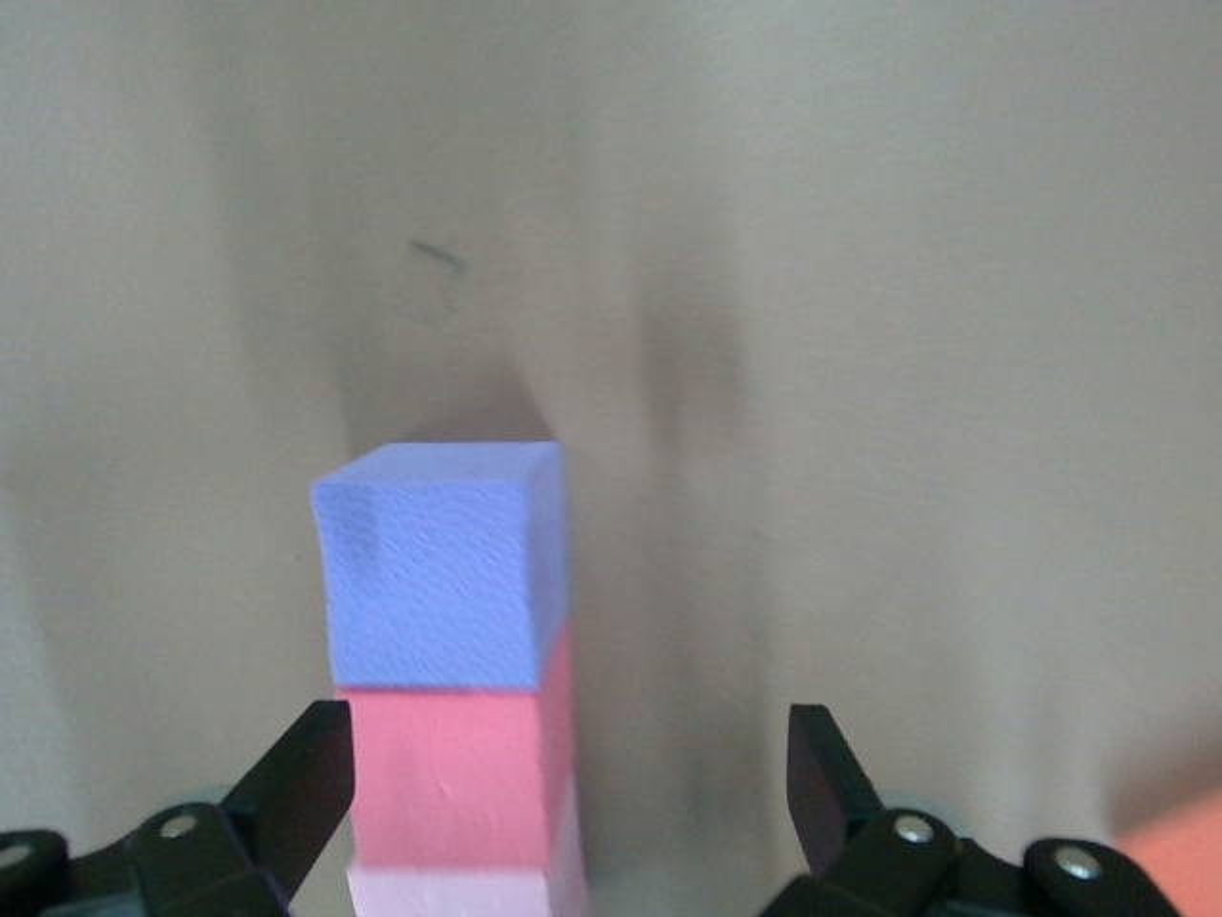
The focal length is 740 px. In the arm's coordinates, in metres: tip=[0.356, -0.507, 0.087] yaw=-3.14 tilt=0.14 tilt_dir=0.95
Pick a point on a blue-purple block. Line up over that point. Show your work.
Blue-purple block: pixel (440, 533)
Going straight down, the gripper lands at: (610, 587)
Gap right in the picture ≈ -0.039 m
Gap up in the picture ≈ 0.038 m
Picture right, in the arm's axes = (cos(yaw), sin(yaw)) = (cos(-3.14), sin(-3.14)) = (-1.000, -0.002)
Picture up, in the arm's axes = (-sin(yaw), cos(yaw)) = (0.002, -1.000)
Move = gap right * picture right + gap up * picture up = -0.039 * (-1.000, -0.002) + 0.038 * (0.002, -1.000) = (0.039, -0.038) m
Target = tip + move = (0.356, -0.507) + (0.039, -0.038) = (0.395, -0.545) m
Length of the move = sqrt(0.039^2 + (-0.038)^2) = 0.054 m
Lined up before moving (within 0.02 m)? 0.054 >= 0.02, so no
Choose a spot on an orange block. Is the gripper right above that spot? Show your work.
Orange block: pixel (1177, 849)
Going straight down, the gripper lands at: (610, 587)
Gap right in the picture ≈ 0.202 m
Gap up in the picture ≈ -0.096 m
Picture right, in the arm's axes = (cos(yaw), sin(yaw)) = (cos(-3.14), sin(-3.14)) = (-1.000, -0.002)
Picture up, in the arm's axes = (-sin(yaw), cos(yaw)) = (0.002, -1.000)
Move = gap right * picture right + gap up * picture up = 0.202 * (-1.000, -0.002) + (-0.096) * (0.002, -1.000) = (-0.202, 0.096) m
Target = tip + move = (0.356, -0.507) + (-0.202, 0.096) = (0.154, -0.411) m
Length of the move = sqrt((-0.202)^2 + 0.096^2) = 0.224 m
Lined up (within 0.02 m)? 0.224 >= 0.02, so no
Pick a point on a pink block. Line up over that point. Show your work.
Pink block: pixel (464, 772)
Going straight down, the gripper lands at: (610, 587)
Gap right in the picture ≈ -0.038 m
Gap up in the picture ≈ -0.036 m
Picture right, in the arm's axes = (cos(yaw), sin(yaw)) = (cos(-3.14), sin(-3.14)) = (-1.000, -0.002)
Picture up, in the arm's axes = (-sin(yaw), cos(yaw)) = (0.002, -1.000)
Move = gap right * picture right + gap up * picture up = -0.038 * (-1.000, -0.002) + (-0.036) * (0.002, -1.000) = (0.038, 0.036) m
Target = tip + move = (0.356, -0.507) + (0.038, 0.036) = (0.394, -0.471) m
Length of the move = sqrt(0.038^2 + 0.036^2) = 0.052 m
Lined up before moving (within 0.02 m)? 0.052 >= 0.02, so no
